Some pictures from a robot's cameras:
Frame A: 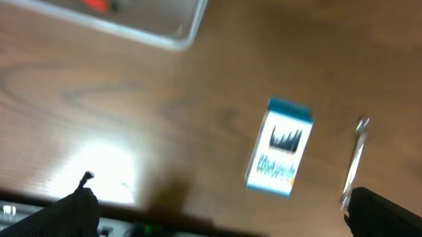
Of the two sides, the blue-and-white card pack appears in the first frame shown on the right.
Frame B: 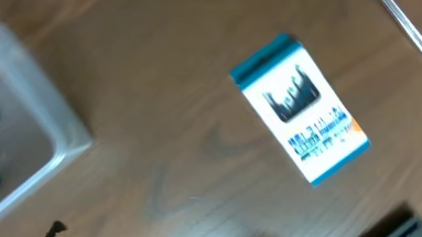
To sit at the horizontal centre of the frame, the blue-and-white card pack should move left.
